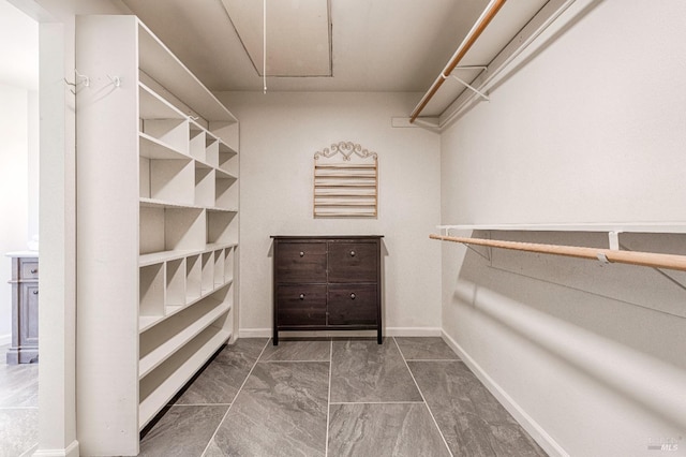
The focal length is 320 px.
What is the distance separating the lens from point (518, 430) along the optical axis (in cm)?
174

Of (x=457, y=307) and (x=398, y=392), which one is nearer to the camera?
(x=398, y=392)

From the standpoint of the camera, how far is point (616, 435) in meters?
1.19

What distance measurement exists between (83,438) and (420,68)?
337cm

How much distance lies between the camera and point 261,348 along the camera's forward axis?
9.86 ft

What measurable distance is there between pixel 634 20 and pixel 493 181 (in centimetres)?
112

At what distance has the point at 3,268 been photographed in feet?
9.95

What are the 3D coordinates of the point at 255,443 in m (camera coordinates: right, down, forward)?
(-0.46, 1.12, 1.67)

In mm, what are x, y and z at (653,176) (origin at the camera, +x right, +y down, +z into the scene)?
(1020, -171, 1052)

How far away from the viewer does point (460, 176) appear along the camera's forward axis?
109 inches

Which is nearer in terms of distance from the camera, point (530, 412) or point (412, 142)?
point (530, 412)

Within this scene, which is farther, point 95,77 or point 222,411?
point 222,411

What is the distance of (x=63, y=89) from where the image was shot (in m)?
1.51

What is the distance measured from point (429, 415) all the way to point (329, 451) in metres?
0.64

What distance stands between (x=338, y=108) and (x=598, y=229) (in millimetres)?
2723

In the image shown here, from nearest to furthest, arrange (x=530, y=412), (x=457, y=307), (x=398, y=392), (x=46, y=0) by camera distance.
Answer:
1. (x=46, y=0)
2. (x=530, y=412)
3. (x=398, y=392)
4. (x=457, y=307)

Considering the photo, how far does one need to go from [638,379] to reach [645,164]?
0.74m

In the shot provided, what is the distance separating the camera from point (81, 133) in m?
1.58

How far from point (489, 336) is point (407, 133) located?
6.86ft

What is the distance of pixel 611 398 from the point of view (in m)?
1.22

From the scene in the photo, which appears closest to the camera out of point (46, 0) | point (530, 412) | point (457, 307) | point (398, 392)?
point (46, 0)

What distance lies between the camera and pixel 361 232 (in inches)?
132

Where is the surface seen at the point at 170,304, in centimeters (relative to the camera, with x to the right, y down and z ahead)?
(-112, 49, 208)
